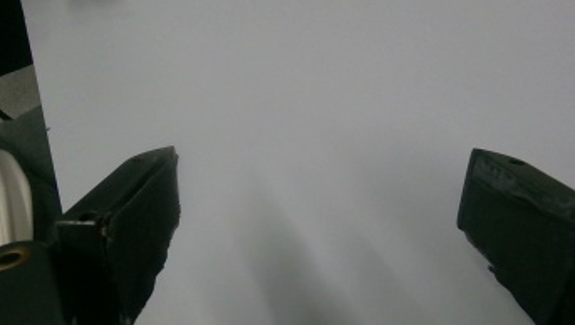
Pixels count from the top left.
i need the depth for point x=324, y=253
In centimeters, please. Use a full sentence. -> Seen from the camera, point x=324, y=253 lies at a depth of 14.5 cm.
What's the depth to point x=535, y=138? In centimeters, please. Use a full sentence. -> Point x=535, y=138 is at a depth of 15.7 cm.
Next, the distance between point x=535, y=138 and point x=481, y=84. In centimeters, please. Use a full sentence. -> The Euclidean distance from point x=535, y=138 to point x=481, y=84 measures 3.9 cm.
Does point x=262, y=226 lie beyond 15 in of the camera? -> no
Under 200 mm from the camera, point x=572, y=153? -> yes
